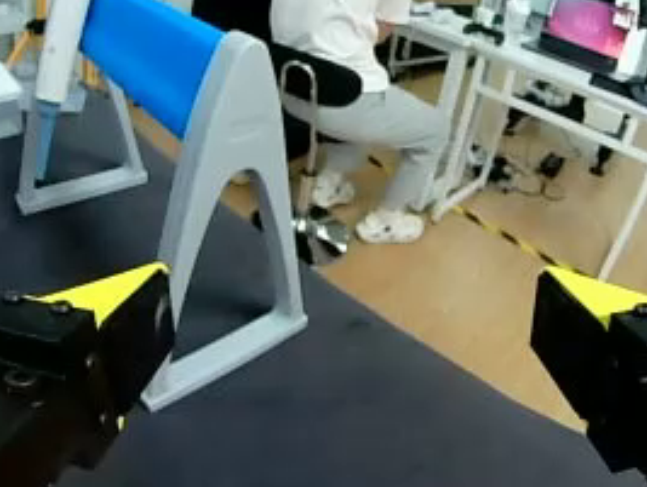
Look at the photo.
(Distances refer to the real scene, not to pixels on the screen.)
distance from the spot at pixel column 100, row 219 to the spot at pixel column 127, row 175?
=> The segment joining the spot at pixel column 100, row 219 and the spot at pixel column 127, row 175 has a length of 78 mm.
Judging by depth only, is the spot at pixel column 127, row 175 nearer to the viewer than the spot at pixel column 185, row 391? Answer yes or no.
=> no
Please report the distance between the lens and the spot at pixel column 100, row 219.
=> The distance from the camera to the spot at pixel column 100, row 219 is 529 mm.
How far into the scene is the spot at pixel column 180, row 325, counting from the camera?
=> The z-distance from the camera to the spot at pixel column 180, row 325 is 440 mm.
